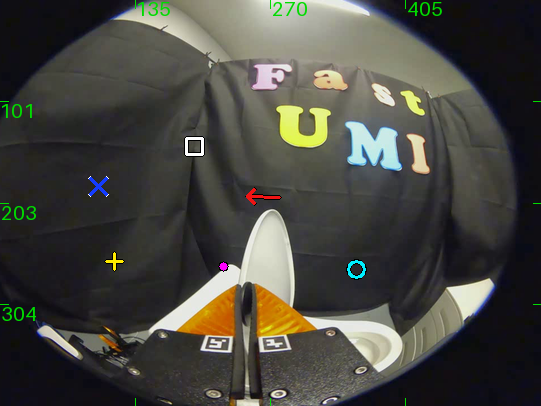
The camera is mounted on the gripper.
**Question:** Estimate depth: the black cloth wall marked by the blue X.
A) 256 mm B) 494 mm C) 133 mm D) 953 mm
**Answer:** B

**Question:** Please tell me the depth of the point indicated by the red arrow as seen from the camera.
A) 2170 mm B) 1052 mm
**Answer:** B

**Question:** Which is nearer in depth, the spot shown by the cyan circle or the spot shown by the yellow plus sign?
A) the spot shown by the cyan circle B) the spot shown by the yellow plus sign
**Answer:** B

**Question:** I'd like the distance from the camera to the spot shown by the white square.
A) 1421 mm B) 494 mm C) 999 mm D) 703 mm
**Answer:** C

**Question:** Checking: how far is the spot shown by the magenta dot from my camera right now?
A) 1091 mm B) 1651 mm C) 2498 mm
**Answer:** A

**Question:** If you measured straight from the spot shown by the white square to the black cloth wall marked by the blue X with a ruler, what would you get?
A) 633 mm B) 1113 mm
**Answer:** A

